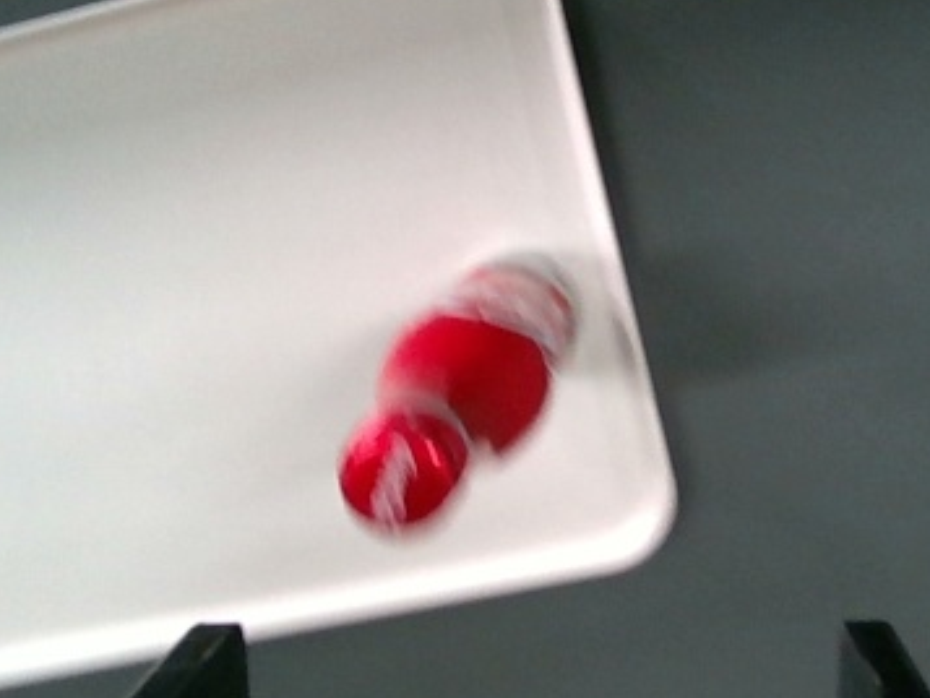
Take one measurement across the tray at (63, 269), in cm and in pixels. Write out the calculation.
Real size ≈ 26.0 cm
Opposite edges: (106, 3), (257, 636)
Size in pixels = sqrt((257 - 106)^2 + (636 - 3)^2) = 651 px
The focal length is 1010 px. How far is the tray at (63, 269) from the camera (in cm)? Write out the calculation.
Depth = focal length * real size / size in pixels = 1010 * 26.0 / 651 = 40.3 cm
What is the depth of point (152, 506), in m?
0.411
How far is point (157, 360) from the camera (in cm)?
40.0
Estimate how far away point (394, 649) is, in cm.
41.5
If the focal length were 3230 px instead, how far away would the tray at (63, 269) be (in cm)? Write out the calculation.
Depth = focal length * real size / size in pixels = 3230 * 26.0 / 651 = 129.0 cm
